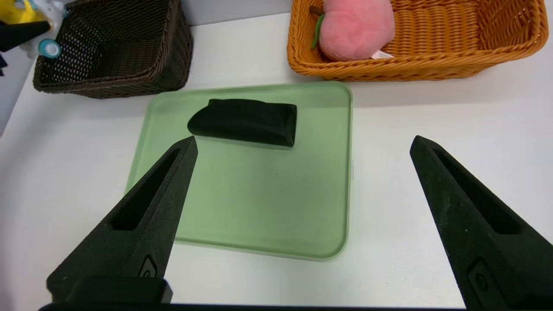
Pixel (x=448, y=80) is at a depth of 40.5 centimetres.
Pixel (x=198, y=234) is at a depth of 43.4 centimetres.
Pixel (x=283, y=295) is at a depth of 37.3 centimetres.
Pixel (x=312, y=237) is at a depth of 38.6 centimetres.
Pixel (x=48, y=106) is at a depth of 64.5 centimetres.
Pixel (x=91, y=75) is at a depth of 60.3 centimetres.
